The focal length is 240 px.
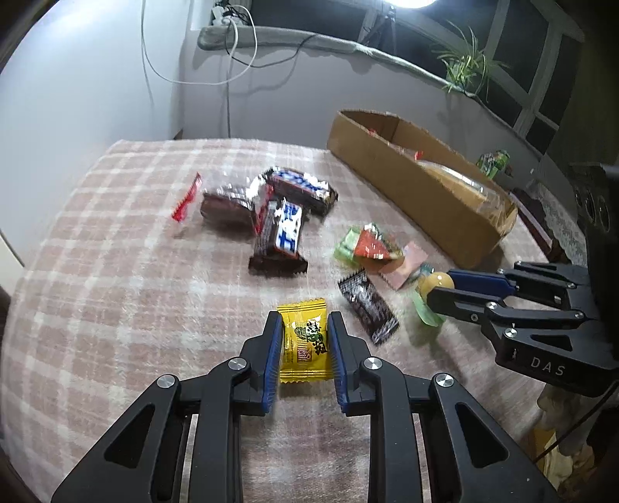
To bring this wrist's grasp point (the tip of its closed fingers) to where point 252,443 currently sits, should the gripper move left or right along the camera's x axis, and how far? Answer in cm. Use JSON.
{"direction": "left", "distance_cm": 2.7}

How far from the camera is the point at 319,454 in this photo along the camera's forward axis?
0.10 meters

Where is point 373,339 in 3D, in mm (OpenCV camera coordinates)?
(45, 54, 145)

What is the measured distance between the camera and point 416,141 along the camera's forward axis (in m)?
0.34

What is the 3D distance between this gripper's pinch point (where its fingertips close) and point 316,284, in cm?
4.1

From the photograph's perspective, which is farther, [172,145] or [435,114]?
[435,114]

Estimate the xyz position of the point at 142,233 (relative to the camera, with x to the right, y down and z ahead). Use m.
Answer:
(-0.134, -0.020, 0.163)

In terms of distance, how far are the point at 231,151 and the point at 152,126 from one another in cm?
31.8

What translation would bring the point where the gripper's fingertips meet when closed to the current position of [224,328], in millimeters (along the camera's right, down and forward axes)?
(-48, 8, 2)

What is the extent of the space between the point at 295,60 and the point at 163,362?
68.9cm

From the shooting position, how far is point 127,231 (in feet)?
0.53

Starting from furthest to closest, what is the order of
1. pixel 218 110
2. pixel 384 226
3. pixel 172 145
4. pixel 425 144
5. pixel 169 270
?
pixel 218 110 > pixel 425 144 > pixel 172 145 > pixel 384 226 > pixel 169 270

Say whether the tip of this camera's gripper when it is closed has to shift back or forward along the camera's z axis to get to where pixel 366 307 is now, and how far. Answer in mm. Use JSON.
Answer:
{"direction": "forward", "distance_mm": 21}

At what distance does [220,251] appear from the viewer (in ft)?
0.56

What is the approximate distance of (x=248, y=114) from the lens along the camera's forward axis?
586 millimetres

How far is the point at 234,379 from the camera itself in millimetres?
67

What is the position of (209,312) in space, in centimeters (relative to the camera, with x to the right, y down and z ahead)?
(-5.9, 3.4, 13.6)

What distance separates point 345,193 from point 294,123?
0.50m

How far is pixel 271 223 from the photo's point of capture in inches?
6.76

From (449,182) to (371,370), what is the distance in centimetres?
22.8

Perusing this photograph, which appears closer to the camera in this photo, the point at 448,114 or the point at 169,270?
the point at 169,270

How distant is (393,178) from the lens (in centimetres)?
24.2

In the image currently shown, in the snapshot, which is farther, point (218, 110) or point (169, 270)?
point (218, 110)

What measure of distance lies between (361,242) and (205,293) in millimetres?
126

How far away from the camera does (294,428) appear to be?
10.3 cm

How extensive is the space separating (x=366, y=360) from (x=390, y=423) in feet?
0.08

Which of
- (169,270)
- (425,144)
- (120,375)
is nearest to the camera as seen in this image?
(120,375)
